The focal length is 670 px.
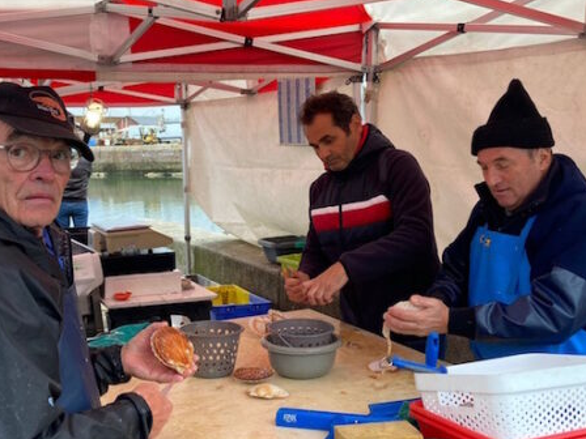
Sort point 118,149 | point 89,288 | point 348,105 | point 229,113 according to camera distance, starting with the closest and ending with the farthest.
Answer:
point 348,105
point 89,288
point 229,113
point 118,149

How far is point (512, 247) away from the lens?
2328 millimetres

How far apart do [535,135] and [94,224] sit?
5572 millimetres

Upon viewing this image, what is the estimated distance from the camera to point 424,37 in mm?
4787

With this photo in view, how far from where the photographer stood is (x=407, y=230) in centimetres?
311

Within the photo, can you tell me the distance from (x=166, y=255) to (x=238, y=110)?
342 cm

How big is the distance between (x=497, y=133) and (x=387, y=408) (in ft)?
3.20

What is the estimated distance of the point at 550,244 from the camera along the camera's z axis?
7.13 ft

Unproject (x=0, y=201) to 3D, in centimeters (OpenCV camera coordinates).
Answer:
(-64, -4, 143)

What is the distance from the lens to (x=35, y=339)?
1318 millimetres

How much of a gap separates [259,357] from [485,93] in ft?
8.75

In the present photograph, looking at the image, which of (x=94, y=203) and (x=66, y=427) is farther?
(x=94, y=203)

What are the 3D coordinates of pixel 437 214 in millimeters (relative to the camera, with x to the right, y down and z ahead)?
(1059, -30, 5009)

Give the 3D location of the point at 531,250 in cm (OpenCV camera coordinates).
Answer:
(79, 10, 226)

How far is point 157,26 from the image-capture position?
4.31m

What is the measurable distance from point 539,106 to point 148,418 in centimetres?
335

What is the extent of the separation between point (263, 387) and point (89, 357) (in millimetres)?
628

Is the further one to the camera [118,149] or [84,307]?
[118,149]

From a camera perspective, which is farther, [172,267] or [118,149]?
[118,149]

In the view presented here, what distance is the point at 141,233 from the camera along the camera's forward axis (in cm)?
597

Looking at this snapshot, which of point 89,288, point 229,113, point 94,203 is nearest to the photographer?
point 89,288

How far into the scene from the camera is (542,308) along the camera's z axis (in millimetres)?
2054

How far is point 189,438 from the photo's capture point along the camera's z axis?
6.09 ft
